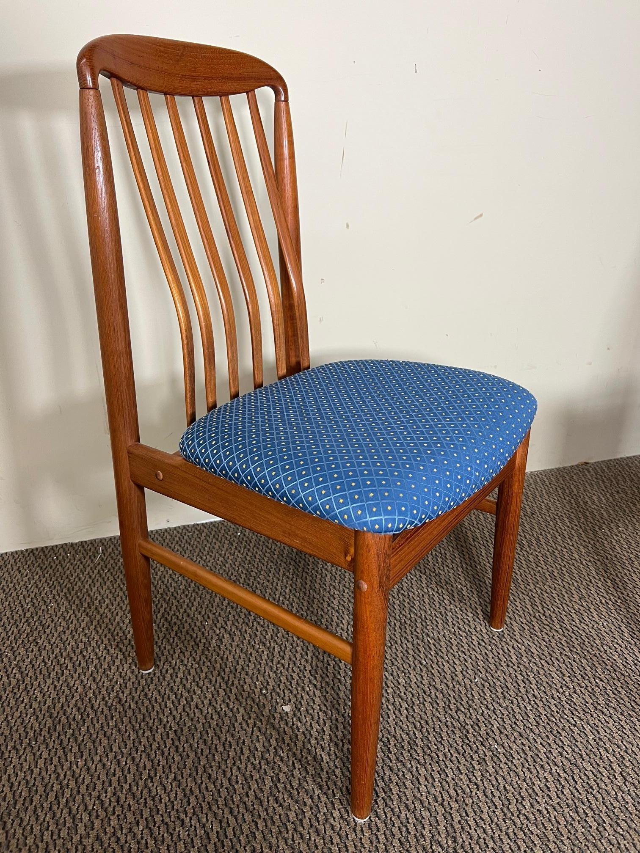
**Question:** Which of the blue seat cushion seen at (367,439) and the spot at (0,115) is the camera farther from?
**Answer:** spot at (0,115)

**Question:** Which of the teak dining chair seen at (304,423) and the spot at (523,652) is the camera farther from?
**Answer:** spot at (523,652)

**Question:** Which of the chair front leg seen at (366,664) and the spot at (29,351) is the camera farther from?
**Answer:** spot at (29,351)

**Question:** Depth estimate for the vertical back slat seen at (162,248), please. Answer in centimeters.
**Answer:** 138.6

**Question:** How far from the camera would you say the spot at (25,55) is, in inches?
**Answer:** 61.8

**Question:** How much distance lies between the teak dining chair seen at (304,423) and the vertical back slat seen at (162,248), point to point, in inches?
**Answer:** 13.5

